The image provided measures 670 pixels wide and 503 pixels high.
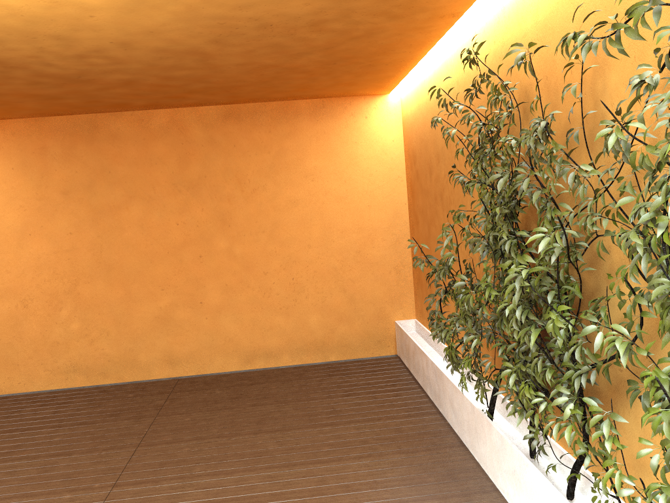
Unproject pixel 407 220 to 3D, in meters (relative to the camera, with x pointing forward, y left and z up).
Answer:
(6.70, -0.83, 0.36)

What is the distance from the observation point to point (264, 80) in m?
5.33

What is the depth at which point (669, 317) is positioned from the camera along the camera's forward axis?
1775mm

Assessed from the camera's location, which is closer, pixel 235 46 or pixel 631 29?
pixel 631 29

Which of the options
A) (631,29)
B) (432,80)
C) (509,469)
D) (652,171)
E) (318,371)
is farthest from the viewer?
(318,371)

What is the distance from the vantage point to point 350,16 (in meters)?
3.67

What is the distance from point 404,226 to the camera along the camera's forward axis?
6700 mm

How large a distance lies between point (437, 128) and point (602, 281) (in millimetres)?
2828

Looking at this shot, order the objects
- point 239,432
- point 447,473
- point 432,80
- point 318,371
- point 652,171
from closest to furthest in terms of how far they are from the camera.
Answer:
point 652,171
point 447,473
point 239,432
point 432,80
point 318,371

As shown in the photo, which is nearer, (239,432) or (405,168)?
(239,432)

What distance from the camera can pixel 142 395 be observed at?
5.98 meters

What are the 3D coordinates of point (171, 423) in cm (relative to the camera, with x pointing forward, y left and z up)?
(513, 144, -152)

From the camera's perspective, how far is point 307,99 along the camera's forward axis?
6498 millimetres

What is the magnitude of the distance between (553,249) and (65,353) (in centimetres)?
585

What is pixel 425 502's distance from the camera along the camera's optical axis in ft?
11.4

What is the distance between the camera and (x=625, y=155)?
6.93 feet

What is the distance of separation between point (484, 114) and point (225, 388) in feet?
12.4

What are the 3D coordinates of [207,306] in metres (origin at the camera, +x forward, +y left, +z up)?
(6.59, 1.45, -0.62)

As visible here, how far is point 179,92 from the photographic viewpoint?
5.55 metres

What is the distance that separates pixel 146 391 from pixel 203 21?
4.02 m

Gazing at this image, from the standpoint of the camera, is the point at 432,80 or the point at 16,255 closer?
the point at 432,80

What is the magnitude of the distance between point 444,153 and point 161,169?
3197mm

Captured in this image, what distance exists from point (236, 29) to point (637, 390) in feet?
10.1
